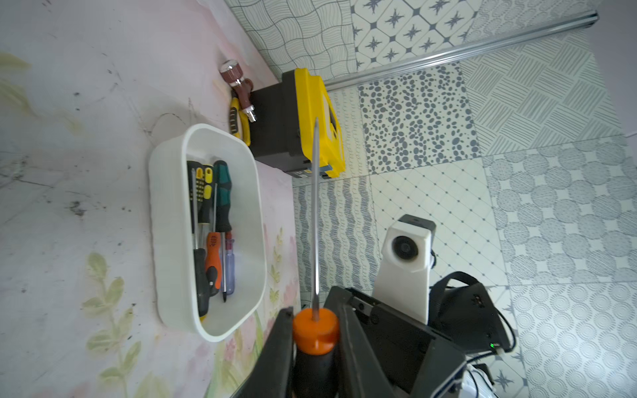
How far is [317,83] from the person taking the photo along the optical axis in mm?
464

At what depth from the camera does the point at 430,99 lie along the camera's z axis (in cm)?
75.3

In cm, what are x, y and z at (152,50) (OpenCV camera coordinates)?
(-21.2, -17.6, 29.3)

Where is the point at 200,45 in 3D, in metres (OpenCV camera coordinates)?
(-0.197, -0.242, 0.389)

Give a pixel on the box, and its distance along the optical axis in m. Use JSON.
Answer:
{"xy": [169, 224], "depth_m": 0.244}

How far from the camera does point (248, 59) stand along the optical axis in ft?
1.84

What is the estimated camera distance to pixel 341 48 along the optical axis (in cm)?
69.4

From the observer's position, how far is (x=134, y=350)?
0.23m

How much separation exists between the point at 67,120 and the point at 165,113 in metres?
0.11

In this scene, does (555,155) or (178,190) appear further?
(555,155)

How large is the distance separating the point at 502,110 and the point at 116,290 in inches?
38.02

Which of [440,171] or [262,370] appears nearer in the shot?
[262,370]

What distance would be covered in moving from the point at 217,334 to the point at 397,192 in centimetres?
64.1

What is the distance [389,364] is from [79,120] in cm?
34.5

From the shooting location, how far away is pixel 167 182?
245mm

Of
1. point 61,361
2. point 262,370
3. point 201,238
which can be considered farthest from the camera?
point 201,238

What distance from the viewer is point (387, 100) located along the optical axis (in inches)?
31.23

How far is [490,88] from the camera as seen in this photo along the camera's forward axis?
0.71 metres
